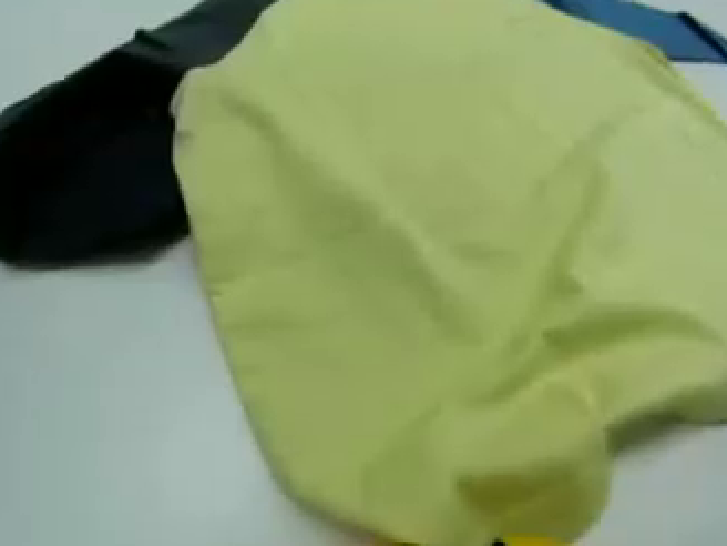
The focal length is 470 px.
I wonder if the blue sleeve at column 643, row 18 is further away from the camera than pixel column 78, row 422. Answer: yes
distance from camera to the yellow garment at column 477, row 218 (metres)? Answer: roughly 0.187 m
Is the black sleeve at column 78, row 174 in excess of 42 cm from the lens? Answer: no
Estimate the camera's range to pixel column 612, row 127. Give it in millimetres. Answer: roughly 235 mm
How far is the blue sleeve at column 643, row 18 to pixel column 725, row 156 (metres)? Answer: roughly 0.231 m
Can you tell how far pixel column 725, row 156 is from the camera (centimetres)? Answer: roughly 23.9 cm
